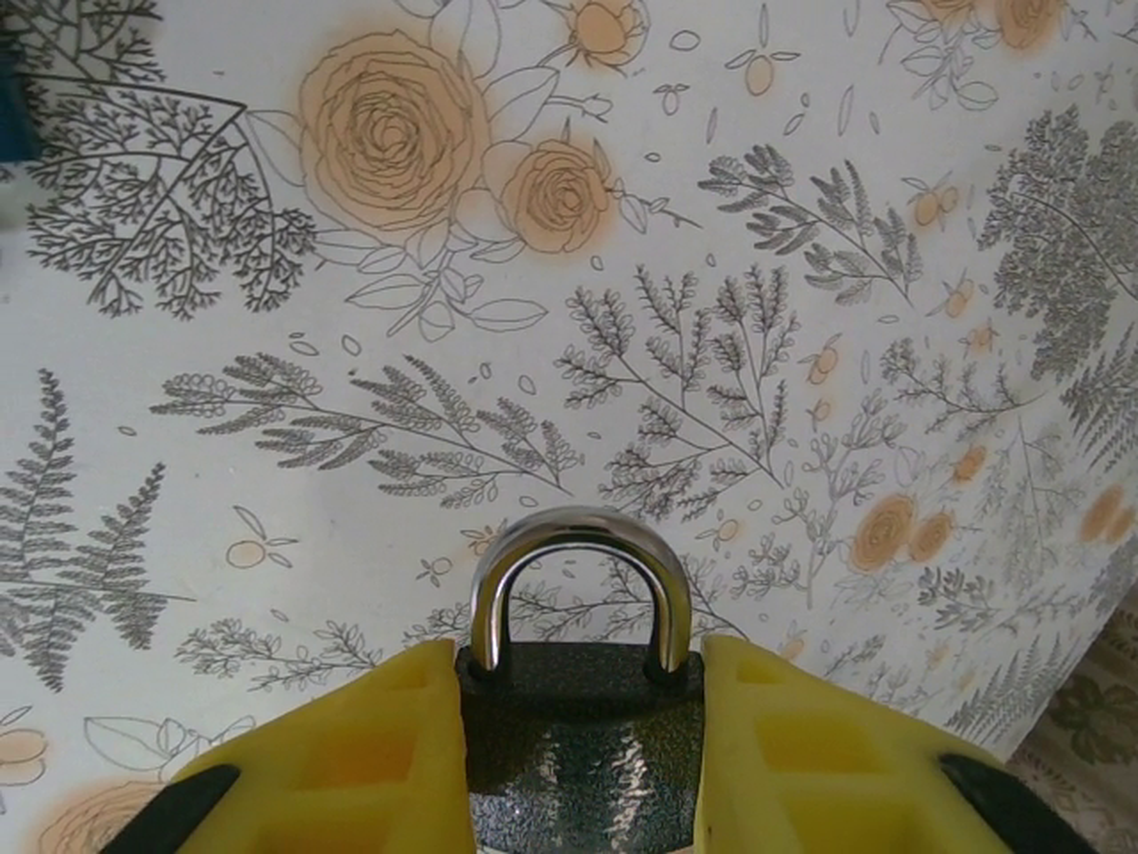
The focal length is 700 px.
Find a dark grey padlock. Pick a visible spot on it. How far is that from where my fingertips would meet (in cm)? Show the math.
Where the fingertips would meet: pixel (588, 681), depth ≈ 9.4 cm
Dark grey padlock: pixel (582, 730), depth ≈ 8.3 cm
Ahead = object depth - fingertip depth = 8.3 - 9.4 = -1.1 cm
Right of the fingertips ≈ -0.1 cm
Down from the fingertips ≈ 0.2 cm
Total distance = sqrt(ahead^2 + right^2 + down^2) = sqrt((-1.1)^2 + (-0.1)^2 + 0.2^2) = 1.1 cm
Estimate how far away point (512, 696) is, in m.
0.083
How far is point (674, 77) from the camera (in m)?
0.170
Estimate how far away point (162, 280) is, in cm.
13.6
